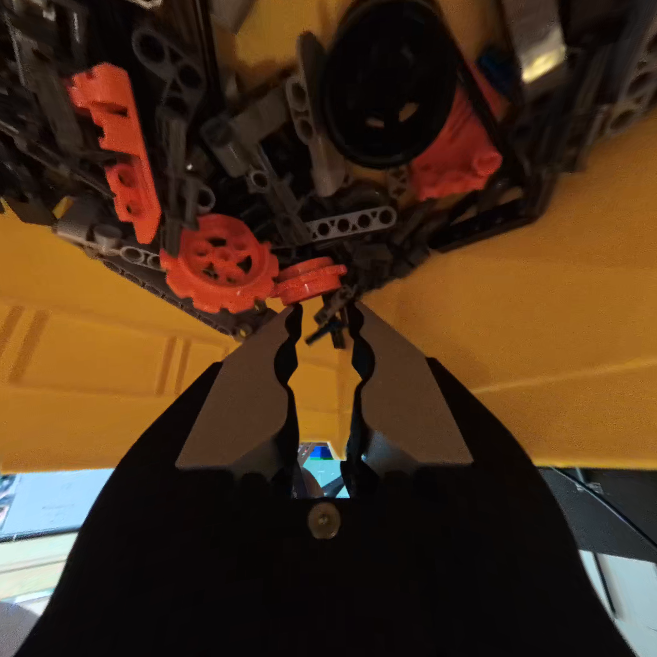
(1) How far apart are the yellow bin at (515, 320) and pixel (382, 129) in real space, point to point? Roughly is fine.
Solution: approx 8 cm
(2) Camera-to-yellow bin at (515, 320) range? Roughly is fine.
Solution: About 10 cm from the camera.
(3) Can you tell how far pixel (372, 266) is from the camera? Roughly is fine.
Solution: Its depth is about 13 cm.
